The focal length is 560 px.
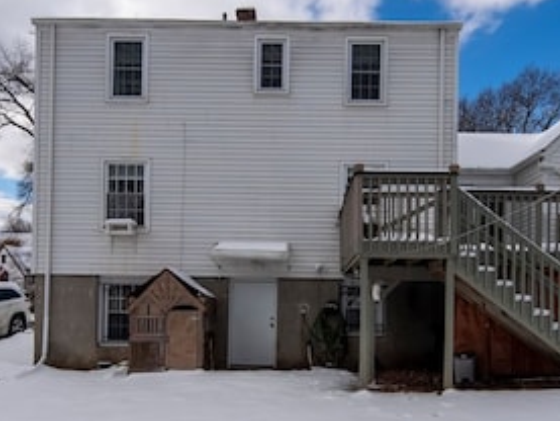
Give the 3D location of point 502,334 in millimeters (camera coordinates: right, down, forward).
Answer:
(3859, 2163, 9607)

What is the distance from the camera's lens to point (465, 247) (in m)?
8.53

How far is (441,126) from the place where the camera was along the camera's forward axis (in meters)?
11.7

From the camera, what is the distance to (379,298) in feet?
34.4

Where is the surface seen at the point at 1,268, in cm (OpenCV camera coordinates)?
(-1419, 297, 2862)

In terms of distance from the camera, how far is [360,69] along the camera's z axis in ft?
39.5

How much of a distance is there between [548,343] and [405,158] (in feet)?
15.8

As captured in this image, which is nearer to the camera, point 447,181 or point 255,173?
point 447,181

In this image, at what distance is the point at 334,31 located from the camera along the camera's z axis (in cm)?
1204

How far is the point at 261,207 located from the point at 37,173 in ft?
15.4

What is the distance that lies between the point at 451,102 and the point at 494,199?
304 centimetres

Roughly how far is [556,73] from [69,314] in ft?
94.4

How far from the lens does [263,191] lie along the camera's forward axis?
38.0 ft

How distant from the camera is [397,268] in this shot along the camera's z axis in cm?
963

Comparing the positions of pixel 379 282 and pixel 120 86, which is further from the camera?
pixel 120 86

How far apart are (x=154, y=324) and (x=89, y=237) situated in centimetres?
271

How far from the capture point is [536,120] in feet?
101

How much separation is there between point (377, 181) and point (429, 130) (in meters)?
3.35

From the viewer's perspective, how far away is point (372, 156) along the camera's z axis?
38.3 ft

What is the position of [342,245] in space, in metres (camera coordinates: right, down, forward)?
(1.19, 0.69, 10.71)

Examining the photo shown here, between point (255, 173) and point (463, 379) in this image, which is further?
point (255, 173)
